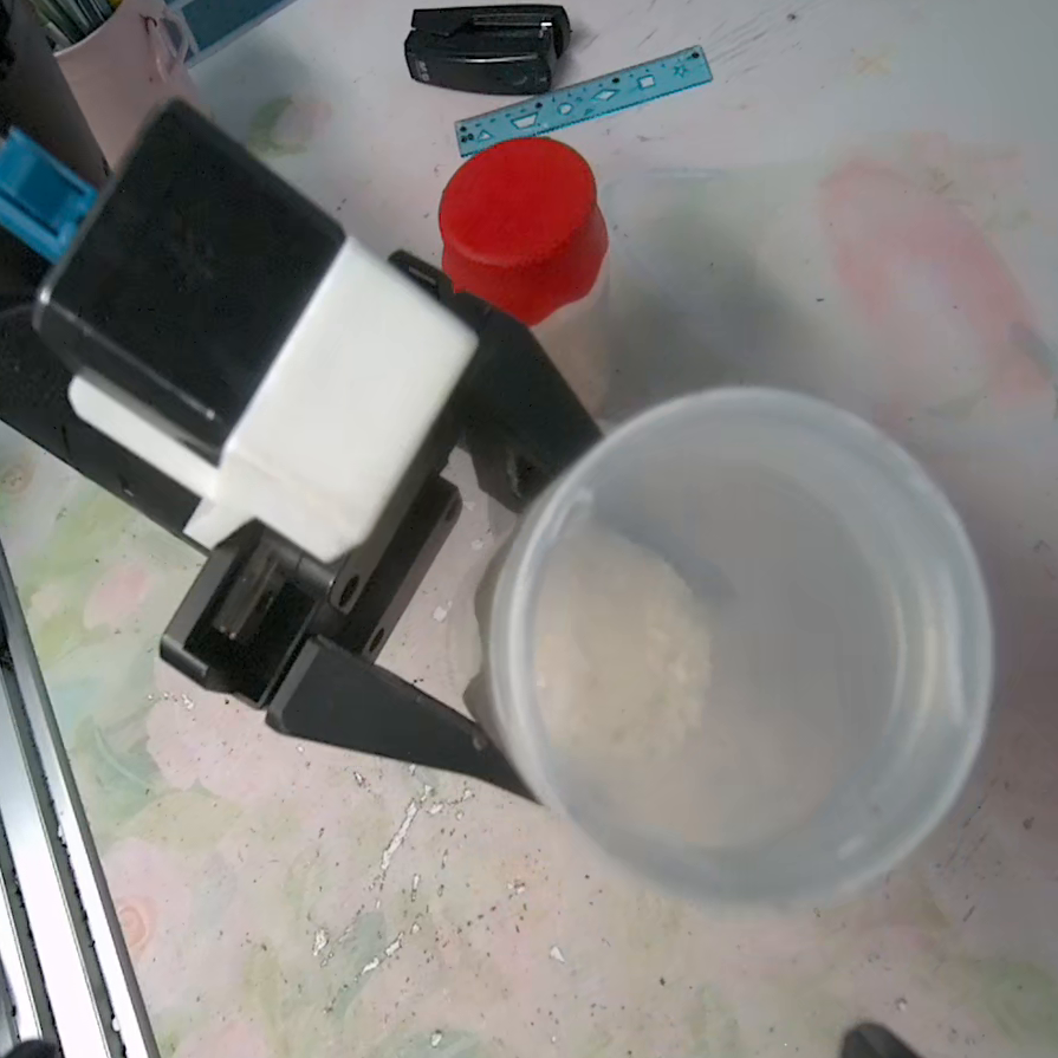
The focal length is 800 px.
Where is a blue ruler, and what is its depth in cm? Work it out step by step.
Position in the image: (635, 86)
Edges: (457, 142), (707, 62)
Span in pixels = √((707 − 457)² + (142 − 62)²) = 262 px
Actual span ≈ 16.3 cm
Distance = focal length × actual span / span in pixels = 800 × 16.3 / 262 = 49.8 cm
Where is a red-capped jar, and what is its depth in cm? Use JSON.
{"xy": [525, 228], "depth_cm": 32.3}
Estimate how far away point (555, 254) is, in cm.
31.8
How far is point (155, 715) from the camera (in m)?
0.43
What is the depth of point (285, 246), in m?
0.09
